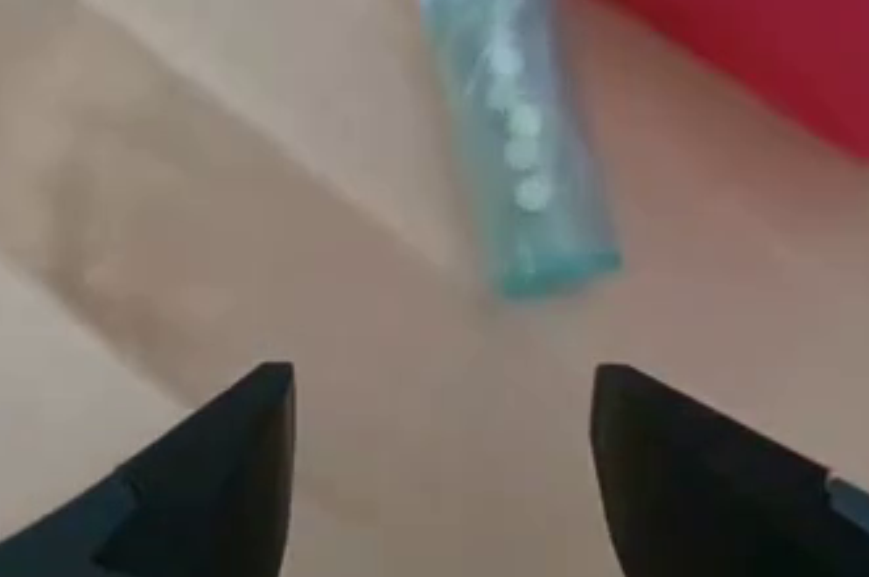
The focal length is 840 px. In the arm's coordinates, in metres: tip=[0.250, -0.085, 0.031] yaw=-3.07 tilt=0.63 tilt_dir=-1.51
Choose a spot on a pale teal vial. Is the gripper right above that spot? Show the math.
Pale teal vial: at (515, 111)
Where the gripper would land: (436, 416)
Offset right in the image ≈ 0.014 m
Offset up in the image ≈ 0.052 m
Image right, in the arm's axes = (cos(yaw), sin(yaw)) = (cos(-3.07), sin(-3.07)) = (-0.997, -0.072)
Image up, in the arm's axes = (-sin(yaw), cos(yaw)) = (0.072, -0.997)
Move = offset right × image right + offset up × image up = 0.014 × (-0.997, -0.072) + 0.052 × (0.072, -0.997) = (-0.010, -0.053) m
New position = tip + move = (0.250, -0.085) + (-0.010, -0.053) = (0.240, -0.138) m
Distance to move = √((-0.010)² + (-0.053)²) = 0.054 m
Lined up (within 0.02 m)? 0.054 ≥ 0.02, so no
